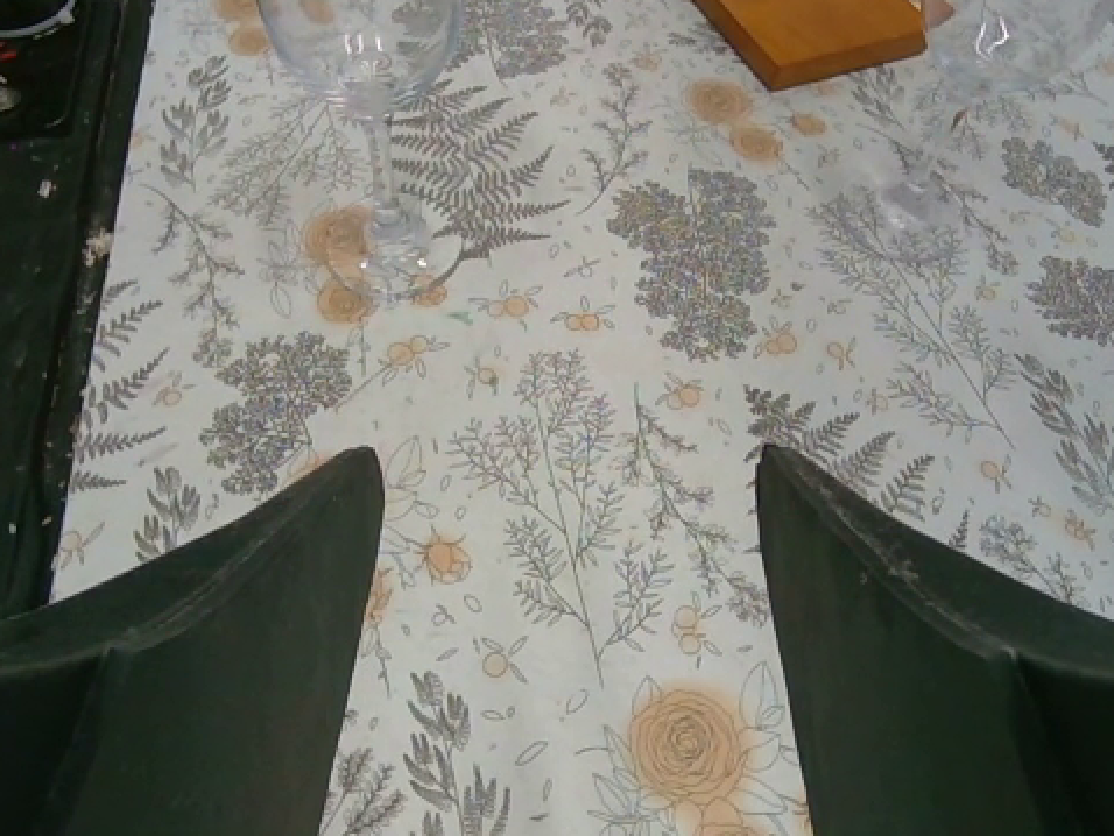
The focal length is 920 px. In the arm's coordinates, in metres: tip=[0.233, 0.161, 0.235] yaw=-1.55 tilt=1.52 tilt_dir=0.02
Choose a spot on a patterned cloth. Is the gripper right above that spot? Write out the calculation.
Patterned cloth: pixel (681, 289)
Where the gripper would land: (522, 780)
Offset right in the picture: about 0.071 m
Offset up in the picture: about 0.230 m
Picture right, in the arm's axes = (cos(yaw), sin(yaw)) = (cos(-1.55), sin(-1.55)) = (0.021, -1.000)
Picture up, in the arm's axes = (-sin(yaw), cos(yaw)) = (1.000, 0.021)
Move = offset right * picture right + offset up * picture up = 0.071 * (0.021, -1.000) + 0.230 * (1.000, 0.021) = (0.231, -0.066) m
Goal = tip + move = (0.233, 0.161) + (0.231, -0.066) = (0.464, 0.095) m
Distance to move = sqrt(0.231^2 + (-0.066)^2) = 0.240 m
Lined up (within 0.02 m)? 0.240 >= 0.02, so no
